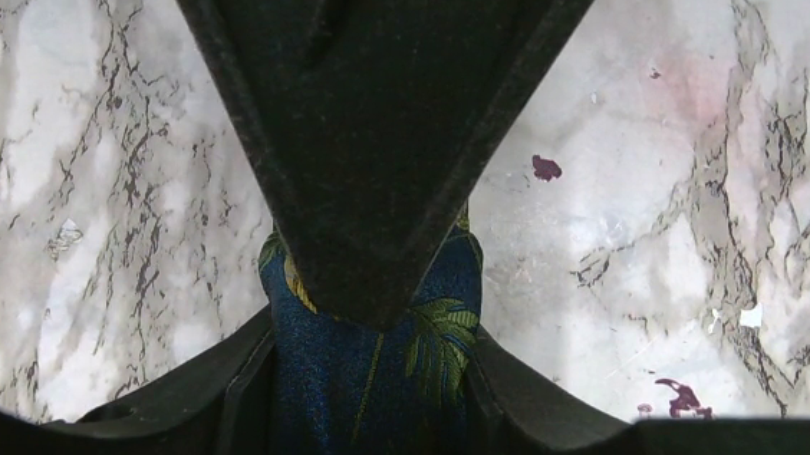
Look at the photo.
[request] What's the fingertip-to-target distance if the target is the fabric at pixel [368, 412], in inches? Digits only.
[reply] 1.9
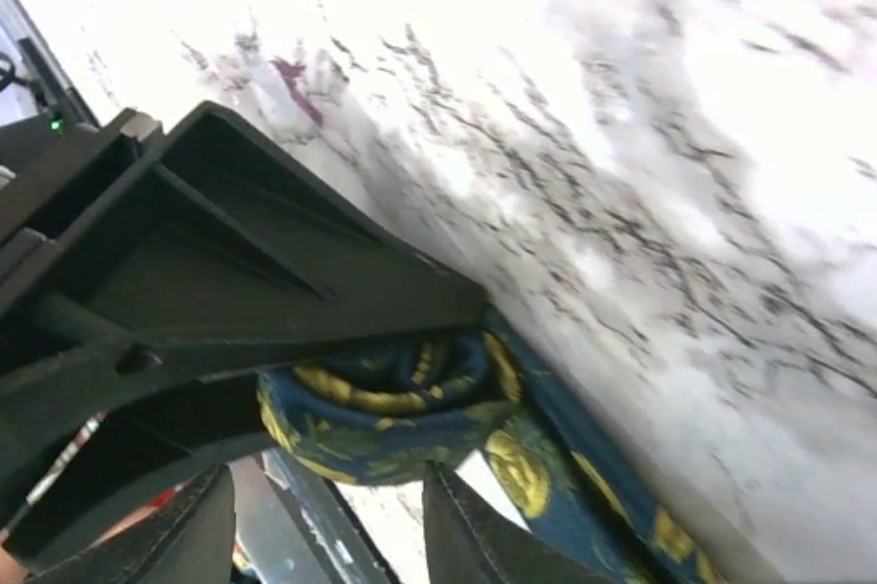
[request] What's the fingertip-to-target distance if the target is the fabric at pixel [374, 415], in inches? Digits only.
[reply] 0.7
